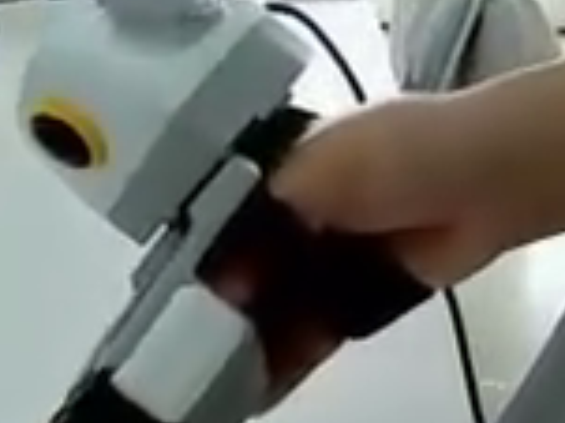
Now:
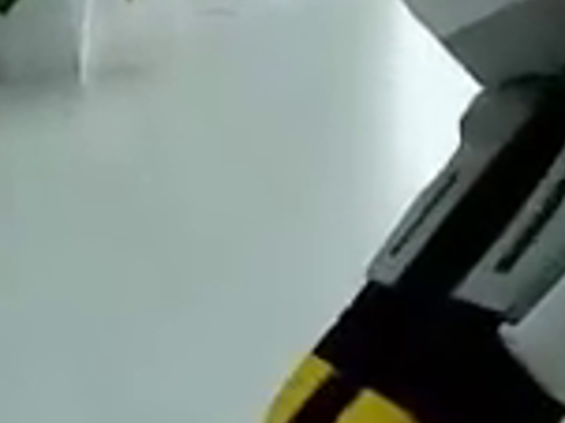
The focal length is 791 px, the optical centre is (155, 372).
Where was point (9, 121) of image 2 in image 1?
out of view
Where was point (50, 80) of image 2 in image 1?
out of view
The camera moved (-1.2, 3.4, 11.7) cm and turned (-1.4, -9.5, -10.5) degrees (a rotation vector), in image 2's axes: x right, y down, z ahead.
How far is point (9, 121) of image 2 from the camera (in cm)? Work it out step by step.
In image 1: out of view, so can't triangulate
Depth by eye ≈ 63.4 cm
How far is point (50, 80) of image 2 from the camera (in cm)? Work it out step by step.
In image 1: out of view, so can't triangulate
Depth by eye ≈ 75.9 cm
